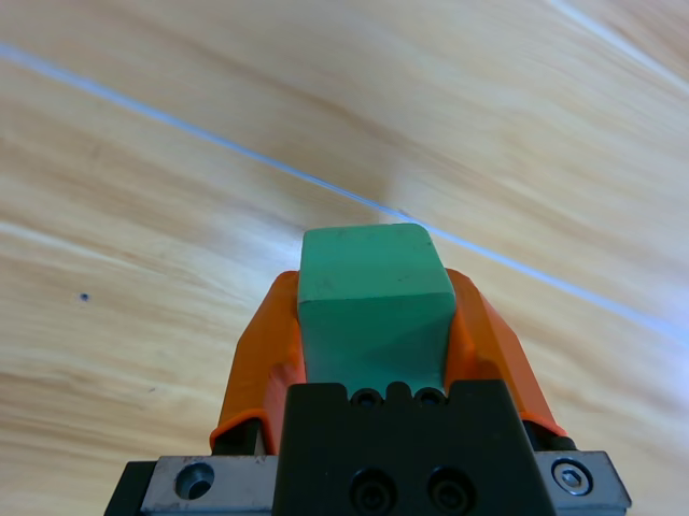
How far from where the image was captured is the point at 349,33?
0.158m

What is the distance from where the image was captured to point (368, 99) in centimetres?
16.9

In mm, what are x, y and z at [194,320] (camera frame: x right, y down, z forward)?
(-71, 29, 202)

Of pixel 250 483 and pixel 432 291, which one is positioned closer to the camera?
pixel 250 483

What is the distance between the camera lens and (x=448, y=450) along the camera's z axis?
0.222ft

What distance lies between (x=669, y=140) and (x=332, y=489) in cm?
21.6

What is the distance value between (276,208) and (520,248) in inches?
4.66

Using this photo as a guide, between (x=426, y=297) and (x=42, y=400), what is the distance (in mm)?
209

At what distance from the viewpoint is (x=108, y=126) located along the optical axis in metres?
0.162

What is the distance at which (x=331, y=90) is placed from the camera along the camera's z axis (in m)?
0.166

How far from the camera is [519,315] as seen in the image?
0.730 feet

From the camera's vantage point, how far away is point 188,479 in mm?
77

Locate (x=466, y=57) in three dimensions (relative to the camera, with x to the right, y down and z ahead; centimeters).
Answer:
(4.9, -8.1, 16.7)

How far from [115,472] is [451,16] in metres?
0.282

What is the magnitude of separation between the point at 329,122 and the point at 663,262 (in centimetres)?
18.8

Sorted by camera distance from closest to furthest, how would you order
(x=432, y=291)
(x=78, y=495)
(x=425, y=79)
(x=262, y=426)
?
1. (x=262, y=426)
2. (x=432, y=291)
3. (x=425, y=79)
4. (x=78, y=495)

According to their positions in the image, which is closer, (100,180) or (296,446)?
(296,446)

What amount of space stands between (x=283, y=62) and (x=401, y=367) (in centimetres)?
11.9

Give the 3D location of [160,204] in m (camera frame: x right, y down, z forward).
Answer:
(-0.077, -0.024, 0.177)

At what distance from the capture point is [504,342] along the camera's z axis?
102 millimetres

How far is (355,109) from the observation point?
170mm

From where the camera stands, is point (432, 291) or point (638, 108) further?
point (638, 108)

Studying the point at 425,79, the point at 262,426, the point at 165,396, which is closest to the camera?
the point at 262,426
